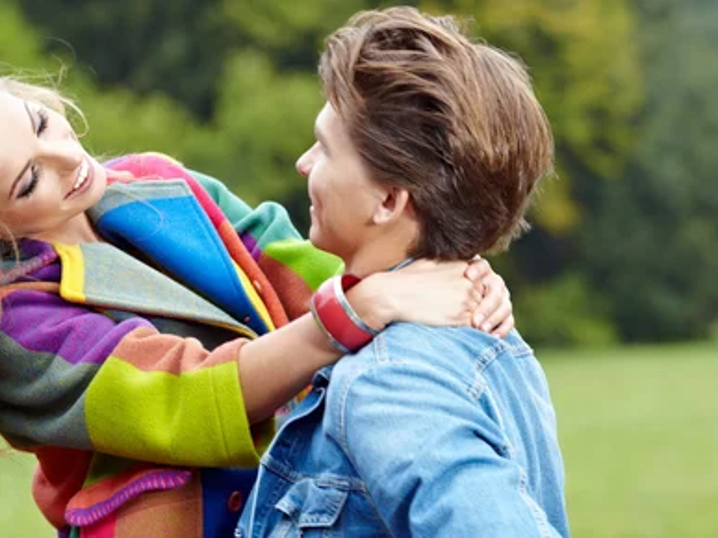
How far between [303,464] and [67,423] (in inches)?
20.2

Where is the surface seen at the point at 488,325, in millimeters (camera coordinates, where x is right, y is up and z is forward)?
(247, -108, 3086)

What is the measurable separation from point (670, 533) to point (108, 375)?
12297mm

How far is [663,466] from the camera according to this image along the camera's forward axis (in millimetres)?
20259

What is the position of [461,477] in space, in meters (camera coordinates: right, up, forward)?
(0.17, -0.35, 2.72)

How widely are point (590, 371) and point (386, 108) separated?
35008 millimetres

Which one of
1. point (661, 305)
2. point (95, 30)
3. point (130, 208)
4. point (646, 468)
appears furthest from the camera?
point (661, 305)

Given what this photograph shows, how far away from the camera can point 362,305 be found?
302 cm

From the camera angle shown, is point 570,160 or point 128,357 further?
point 570,160

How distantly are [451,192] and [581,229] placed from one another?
150 ft

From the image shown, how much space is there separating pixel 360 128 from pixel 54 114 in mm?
807

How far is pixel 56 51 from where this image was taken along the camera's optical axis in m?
38.3

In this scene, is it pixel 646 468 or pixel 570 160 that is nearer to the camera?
pixel 646 468

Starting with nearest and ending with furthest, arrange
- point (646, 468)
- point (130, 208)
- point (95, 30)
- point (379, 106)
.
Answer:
point (379, 106), point (130, 208), point (646, 468), point (95, 30)

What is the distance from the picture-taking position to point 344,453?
2.96 meters

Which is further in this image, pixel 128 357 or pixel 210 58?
pixel 210 58

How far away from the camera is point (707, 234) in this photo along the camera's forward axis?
49.4m

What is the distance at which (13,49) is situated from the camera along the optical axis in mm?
34184

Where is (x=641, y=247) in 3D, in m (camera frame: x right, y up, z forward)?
(8.36, 0.63, 48.34)

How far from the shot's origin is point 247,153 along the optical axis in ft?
127

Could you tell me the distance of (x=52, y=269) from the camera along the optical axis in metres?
3.41

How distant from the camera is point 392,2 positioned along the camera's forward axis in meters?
39.9

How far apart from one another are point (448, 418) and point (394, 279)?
35 cm
